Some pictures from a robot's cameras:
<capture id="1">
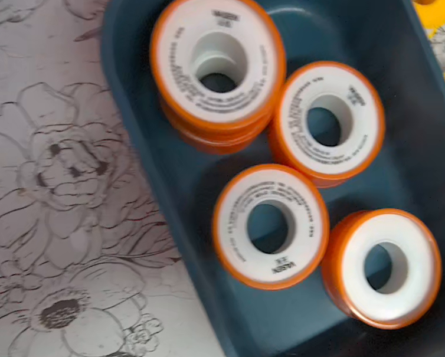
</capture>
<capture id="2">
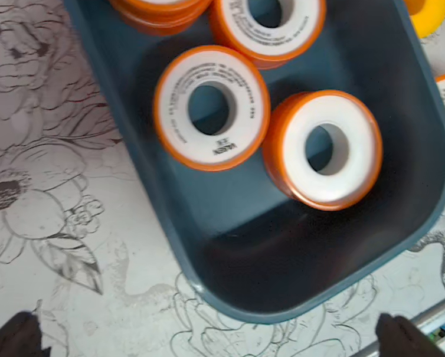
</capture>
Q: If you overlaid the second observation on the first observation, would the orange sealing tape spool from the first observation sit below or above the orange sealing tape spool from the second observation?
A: below
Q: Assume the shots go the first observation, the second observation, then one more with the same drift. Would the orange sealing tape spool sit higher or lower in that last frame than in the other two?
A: higher
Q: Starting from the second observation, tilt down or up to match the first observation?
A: up
